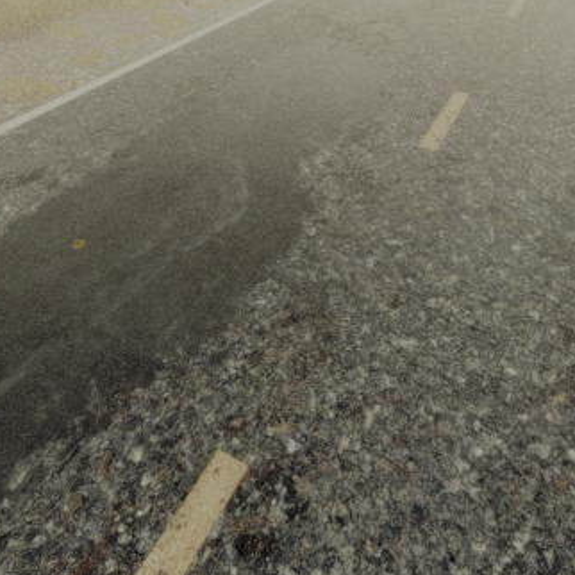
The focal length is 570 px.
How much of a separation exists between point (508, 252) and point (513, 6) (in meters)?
6.83

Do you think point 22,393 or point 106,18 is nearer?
point 22,393

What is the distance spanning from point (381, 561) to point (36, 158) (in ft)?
13.2

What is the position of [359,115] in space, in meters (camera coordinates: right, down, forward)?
(0.75, -1.79, 5.66)

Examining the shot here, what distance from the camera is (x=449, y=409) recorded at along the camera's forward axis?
325 cm

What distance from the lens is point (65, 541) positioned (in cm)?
266

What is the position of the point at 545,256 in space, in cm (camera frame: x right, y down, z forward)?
(191, -26, 424)

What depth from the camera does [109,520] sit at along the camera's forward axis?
8.94 ft

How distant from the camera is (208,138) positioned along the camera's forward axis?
17.0 feet

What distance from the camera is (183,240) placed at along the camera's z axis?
4.09m

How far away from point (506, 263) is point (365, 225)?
1045 millimetres

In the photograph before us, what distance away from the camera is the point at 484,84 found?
643 cm

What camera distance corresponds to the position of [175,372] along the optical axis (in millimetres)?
3290

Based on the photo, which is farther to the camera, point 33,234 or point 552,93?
point 552,93

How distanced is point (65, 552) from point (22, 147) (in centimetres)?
360

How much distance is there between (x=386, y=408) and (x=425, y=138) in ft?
10.2

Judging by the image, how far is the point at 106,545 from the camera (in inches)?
105

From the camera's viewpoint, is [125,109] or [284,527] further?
[125,109]

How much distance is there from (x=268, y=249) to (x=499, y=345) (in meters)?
1.62

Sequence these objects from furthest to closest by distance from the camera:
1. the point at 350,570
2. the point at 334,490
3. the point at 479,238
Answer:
the point at 479,238
the point at 334,490
the point at 350,570

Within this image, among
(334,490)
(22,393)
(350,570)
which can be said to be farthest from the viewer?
(22,393)

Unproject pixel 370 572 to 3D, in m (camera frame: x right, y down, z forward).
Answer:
(0.35, 1.16, 2.66)

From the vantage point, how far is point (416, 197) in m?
4.65
